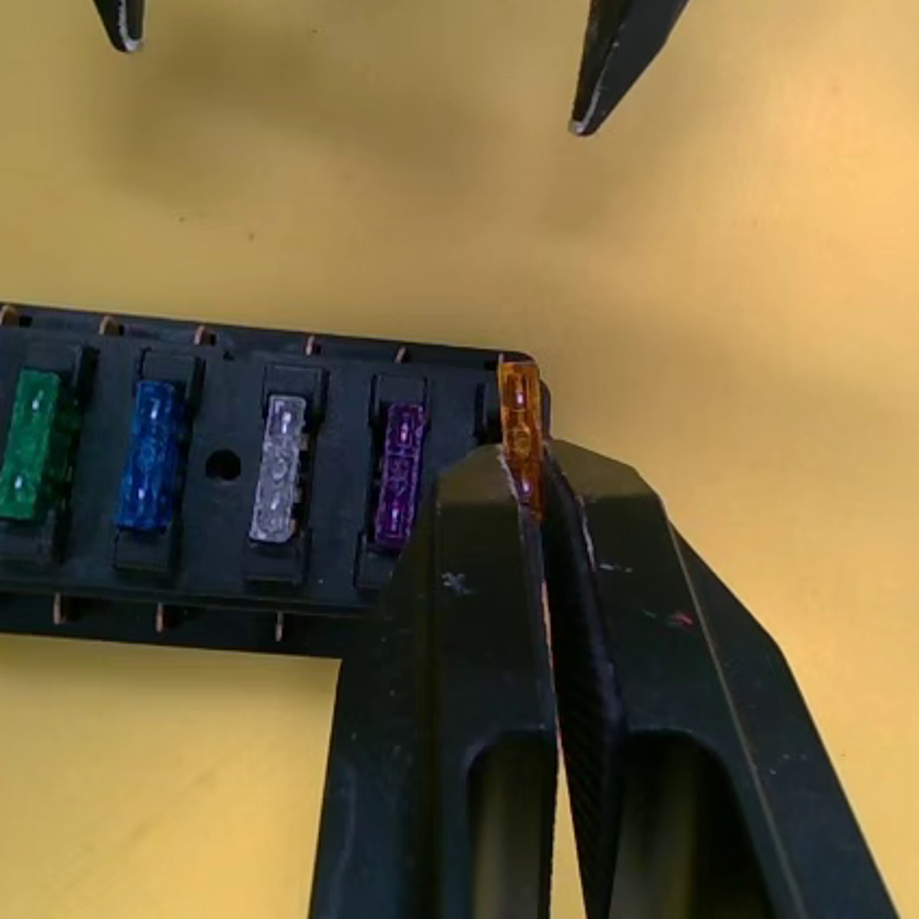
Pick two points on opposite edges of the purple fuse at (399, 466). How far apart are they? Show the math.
Real size ≈ 1.9 cm
Edges: (390, 549), (407, 405)
Apparent size = √((407 − 390)² + (549 − 405)²) = 145 px
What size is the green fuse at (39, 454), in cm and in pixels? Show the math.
Real size ≈ 1.8 cm
Edges: (25, 521), (56, 374)
Apparent size = √((56 − 25)² + (521 − 374)²) = 150 px
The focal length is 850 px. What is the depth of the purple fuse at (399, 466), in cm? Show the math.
Depth = focal length × real size ÷ apparent size = 850 × 1.9 ÷ 145 = 11.1 cm
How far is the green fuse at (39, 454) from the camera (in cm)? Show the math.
Depth = focal length × real size ÷ apparent size = 850 × 1.8 ÷ 150 = 10.2 cm
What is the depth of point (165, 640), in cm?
11.9
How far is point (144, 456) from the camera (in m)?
0.103
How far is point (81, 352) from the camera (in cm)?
10.9
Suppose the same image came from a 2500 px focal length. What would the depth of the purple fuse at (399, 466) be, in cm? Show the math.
Depth = focal length × real size ÷ apparent size = 2500 × 1.9 ÷ 145 = 32.8 cm
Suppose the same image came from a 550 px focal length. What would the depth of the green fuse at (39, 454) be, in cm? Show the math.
Depth = focal length × real size ÷ apparent size = 550 × 1.8 ÷ 150 = 6.6 cm
